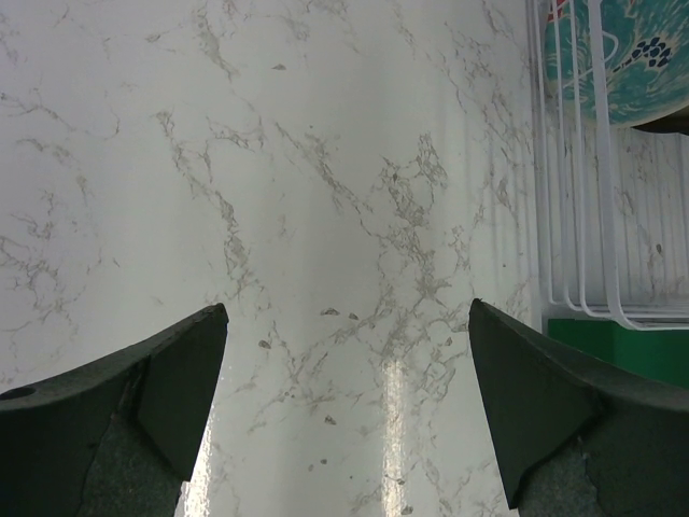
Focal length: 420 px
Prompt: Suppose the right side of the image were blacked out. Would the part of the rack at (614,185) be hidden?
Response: yes

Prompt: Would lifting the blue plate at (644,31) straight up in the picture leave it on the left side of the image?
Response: no

